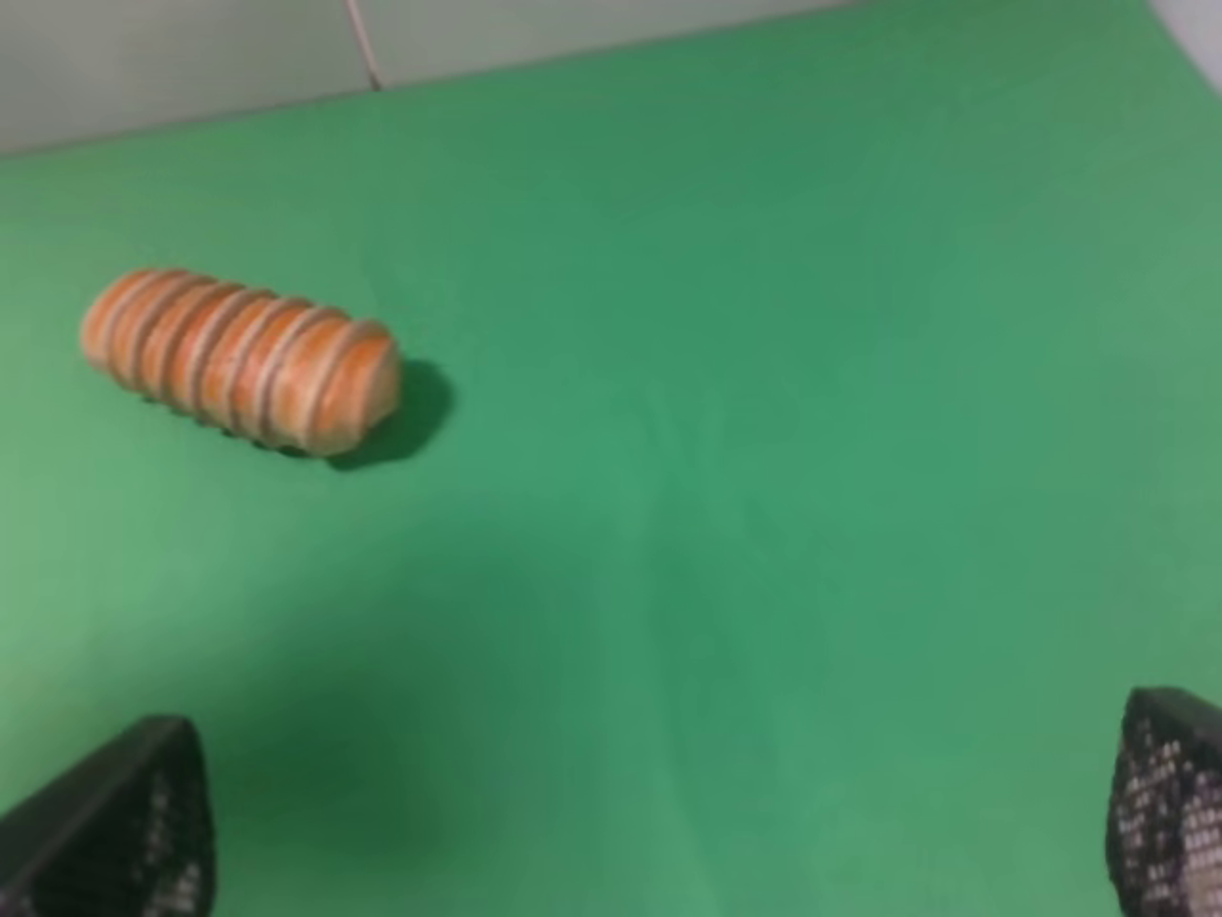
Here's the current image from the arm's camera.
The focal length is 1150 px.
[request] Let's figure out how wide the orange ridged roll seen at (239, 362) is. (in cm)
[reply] I'd say 6.0 centimeters.
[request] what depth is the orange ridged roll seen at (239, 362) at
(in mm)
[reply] 448 millimeters.
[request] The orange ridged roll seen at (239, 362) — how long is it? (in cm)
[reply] That's around 13.9 centimeters.
